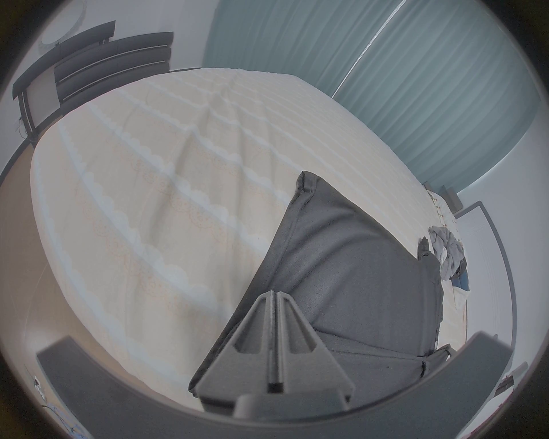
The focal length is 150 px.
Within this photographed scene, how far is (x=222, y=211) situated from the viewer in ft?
0.514

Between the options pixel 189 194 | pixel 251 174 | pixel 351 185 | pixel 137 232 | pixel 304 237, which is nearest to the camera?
pixel 137 232

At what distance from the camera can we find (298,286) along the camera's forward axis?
144mm

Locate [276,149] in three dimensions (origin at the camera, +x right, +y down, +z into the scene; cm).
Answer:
(0.4, -12.2, 24.7)

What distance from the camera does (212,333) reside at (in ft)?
0.335

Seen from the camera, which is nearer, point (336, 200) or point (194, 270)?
point (194, 270)

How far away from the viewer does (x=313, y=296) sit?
145mm

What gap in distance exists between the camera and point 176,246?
12.2cm

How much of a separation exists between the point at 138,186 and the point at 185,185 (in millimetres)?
55

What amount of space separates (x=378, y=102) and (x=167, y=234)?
161.9cm

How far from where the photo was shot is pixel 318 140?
13.18 inches

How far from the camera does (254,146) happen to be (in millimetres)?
227

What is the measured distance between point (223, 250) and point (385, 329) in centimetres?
25.8

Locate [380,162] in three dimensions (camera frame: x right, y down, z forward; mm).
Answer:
(426, -229, 503)

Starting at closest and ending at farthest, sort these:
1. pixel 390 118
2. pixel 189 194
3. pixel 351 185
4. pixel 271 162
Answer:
1. pixel 189 194
2. pixel 271 162
3. pixel 351 185
4. pixel 390 118

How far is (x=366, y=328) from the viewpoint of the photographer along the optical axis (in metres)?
0.152

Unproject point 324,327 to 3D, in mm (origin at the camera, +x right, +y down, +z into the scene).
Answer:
(54, 117, 134)

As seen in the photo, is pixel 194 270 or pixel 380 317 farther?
pixel 380 317

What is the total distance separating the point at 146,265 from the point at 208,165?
13.6cm

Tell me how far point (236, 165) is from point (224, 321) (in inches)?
7.17

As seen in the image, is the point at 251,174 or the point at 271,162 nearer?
the point at 251,174

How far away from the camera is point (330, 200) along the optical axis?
8.85 inches

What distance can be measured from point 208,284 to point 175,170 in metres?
0.136
